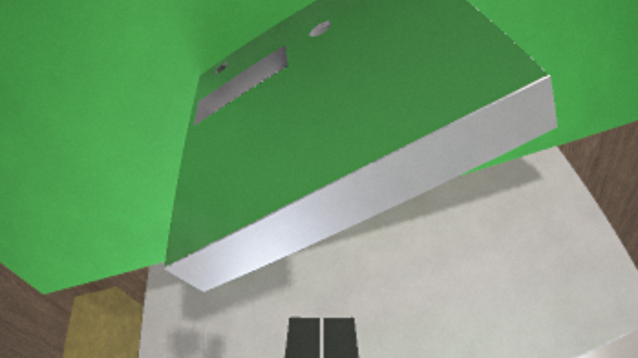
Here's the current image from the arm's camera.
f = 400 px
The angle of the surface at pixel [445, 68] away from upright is 0 deg.
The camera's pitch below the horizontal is 45 deg.
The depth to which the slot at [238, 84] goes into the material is 1.5 centimeters.
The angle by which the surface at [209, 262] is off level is 0 deg.
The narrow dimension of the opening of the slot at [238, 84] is 3.1 centimeters.
